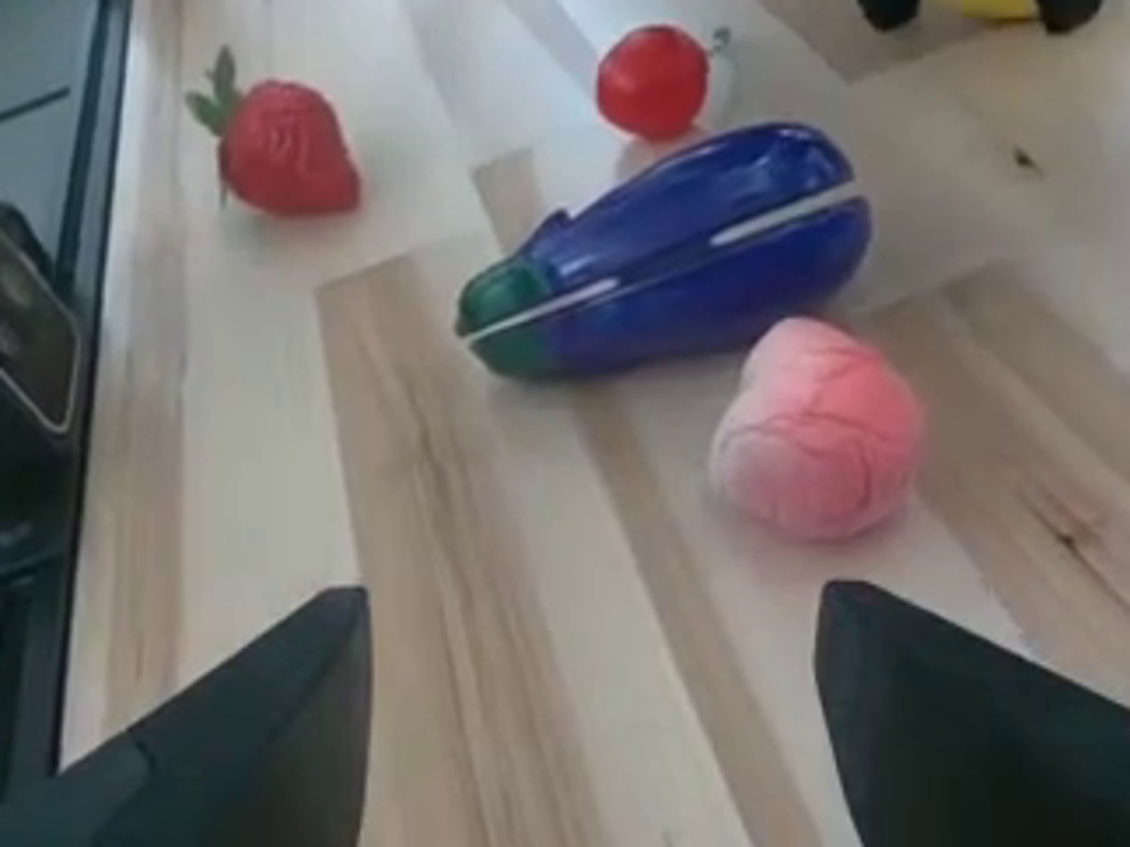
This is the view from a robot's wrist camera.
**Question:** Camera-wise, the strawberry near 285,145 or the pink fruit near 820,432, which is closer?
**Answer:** The pink fruit.

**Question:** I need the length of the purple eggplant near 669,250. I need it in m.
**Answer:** 0.071 m.

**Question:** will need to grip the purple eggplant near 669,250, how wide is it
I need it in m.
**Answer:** 0.033 m.

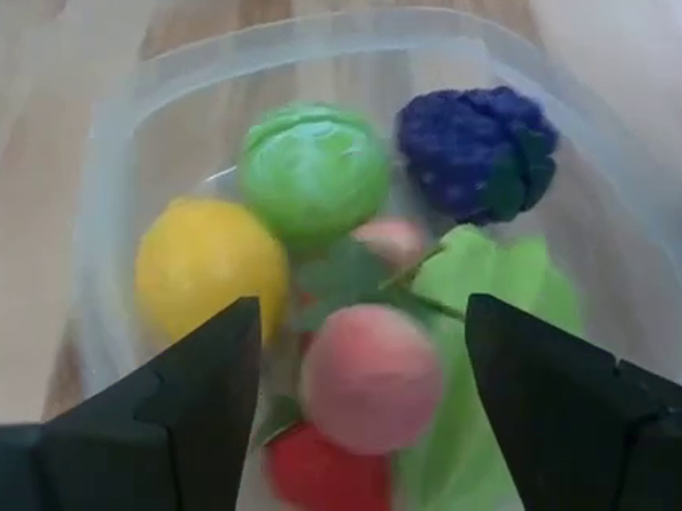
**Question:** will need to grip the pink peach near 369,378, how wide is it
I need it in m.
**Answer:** 0.034 m.

